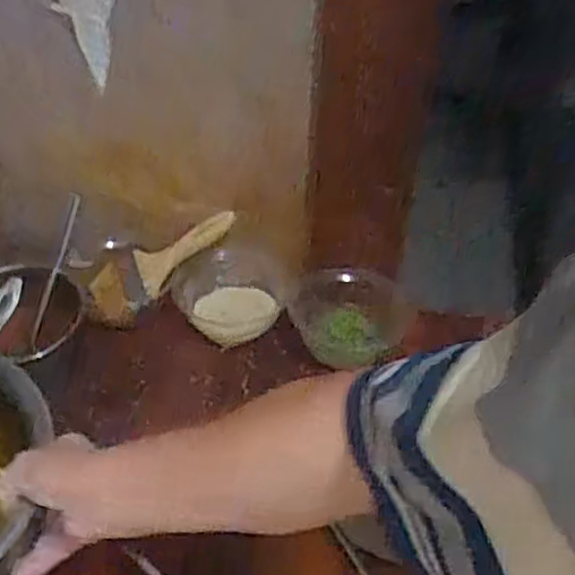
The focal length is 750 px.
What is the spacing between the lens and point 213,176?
0.93 meters

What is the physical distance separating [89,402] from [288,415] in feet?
1.44

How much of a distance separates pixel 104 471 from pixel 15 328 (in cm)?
38.5

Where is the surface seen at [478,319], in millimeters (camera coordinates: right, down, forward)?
(211, 37, 847)

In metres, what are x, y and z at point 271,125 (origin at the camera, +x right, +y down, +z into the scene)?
(-0.021, -0.190, 0.898)

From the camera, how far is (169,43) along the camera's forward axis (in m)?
0.77

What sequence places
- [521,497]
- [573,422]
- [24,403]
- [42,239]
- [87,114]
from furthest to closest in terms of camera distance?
[42,239] > [87,114] > [24,403] > [521,497] > [573,422]

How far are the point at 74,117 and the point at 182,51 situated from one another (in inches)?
5.99

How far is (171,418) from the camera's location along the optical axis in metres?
0.83

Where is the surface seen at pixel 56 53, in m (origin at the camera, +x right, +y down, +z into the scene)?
(-0.240, -0.241, 0.780)

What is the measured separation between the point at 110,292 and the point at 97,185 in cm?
14.0

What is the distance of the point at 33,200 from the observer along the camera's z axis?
919 millimetres

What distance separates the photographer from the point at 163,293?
0.88 meters

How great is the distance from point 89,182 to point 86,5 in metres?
0.22

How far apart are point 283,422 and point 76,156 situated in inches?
21.60

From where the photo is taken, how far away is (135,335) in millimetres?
845

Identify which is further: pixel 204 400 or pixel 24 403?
pixel 204 400

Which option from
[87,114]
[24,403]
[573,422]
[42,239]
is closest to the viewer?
[573,422]

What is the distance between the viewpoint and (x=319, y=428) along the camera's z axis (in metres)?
0.43

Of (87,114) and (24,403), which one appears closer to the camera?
(24,403)

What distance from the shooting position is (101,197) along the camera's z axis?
36.22 inches

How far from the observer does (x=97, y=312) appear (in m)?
0.85

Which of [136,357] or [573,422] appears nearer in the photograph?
[573,422]
